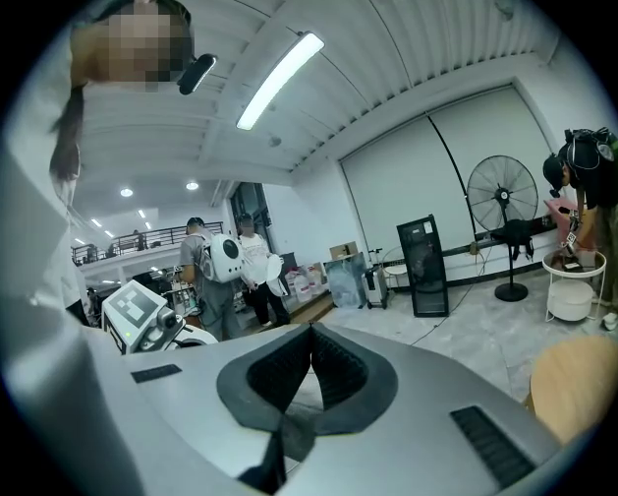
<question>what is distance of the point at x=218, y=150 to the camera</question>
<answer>1.88 metres.</answer>
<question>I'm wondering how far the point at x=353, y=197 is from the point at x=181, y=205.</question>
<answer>7.96 metres.</answer>
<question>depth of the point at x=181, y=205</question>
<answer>5.90 metres.</answer>
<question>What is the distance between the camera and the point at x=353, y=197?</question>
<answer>2.71 metres.</answer>
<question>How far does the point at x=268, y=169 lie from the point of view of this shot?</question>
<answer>2.84 metres.</answer>
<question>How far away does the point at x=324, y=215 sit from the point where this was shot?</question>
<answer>2.97 metres.</answer>
